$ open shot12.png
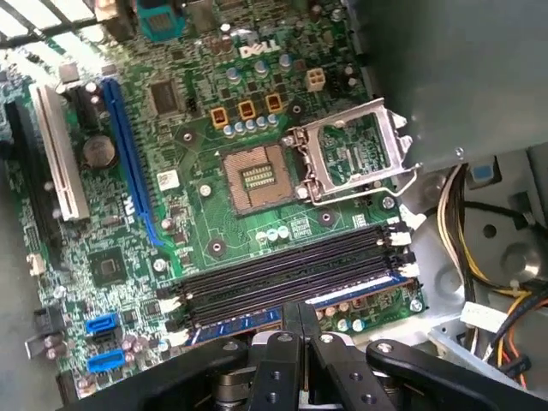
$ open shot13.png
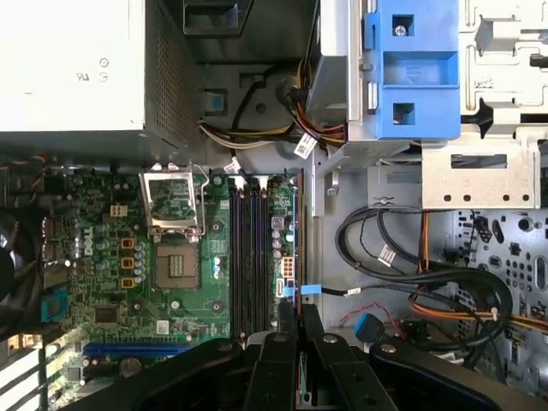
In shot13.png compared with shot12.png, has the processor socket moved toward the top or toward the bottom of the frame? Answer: toward the bottom
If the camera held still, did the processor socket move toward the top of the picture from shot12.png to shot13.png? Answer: no
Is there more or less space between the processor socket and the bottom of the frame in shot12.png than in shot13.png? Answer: more
